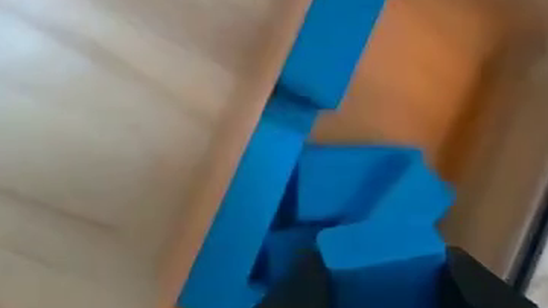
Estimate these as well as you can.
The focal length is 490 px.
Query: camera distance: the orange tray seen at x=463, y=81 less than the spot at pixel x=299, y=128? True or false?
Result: false
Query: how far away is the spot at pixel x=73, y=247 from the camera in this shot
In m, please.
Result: 0.201
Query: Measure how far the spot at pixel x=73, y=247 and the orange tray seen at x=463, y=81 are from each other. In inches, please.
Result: 8.0
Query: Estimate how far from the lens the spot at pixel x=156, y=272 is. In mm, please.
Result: 213
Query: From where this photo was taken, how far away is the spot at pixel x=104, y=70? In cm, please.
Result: 20.1
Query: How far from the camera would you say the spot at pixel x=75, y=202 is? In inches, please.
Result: 7.9
